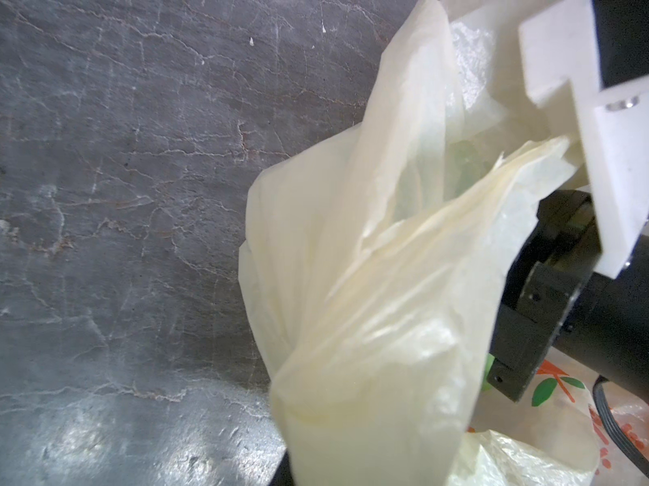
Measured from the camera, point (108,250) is 0.12 metres away.
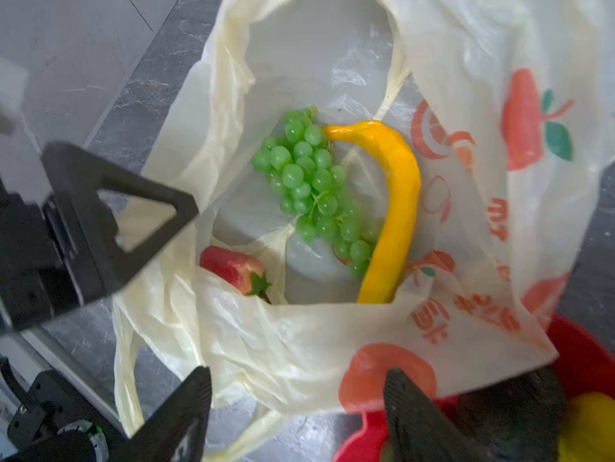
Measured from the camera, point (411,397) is 0.08 metres away.
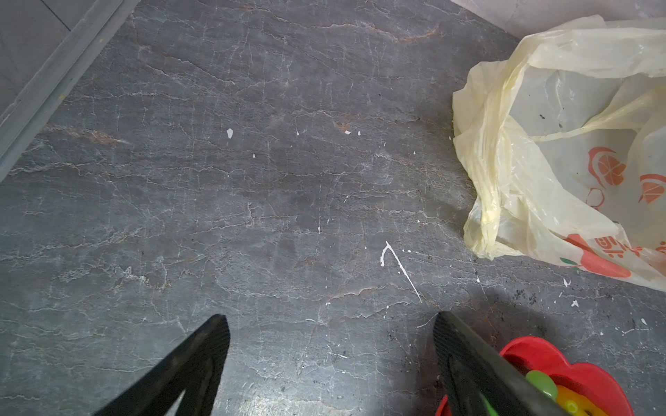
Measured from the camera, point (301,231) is 0.24 metres away.
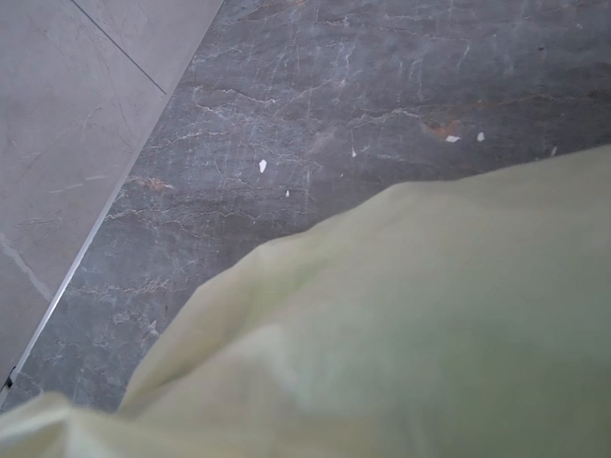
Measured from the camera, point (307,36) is 0.23 metres away.
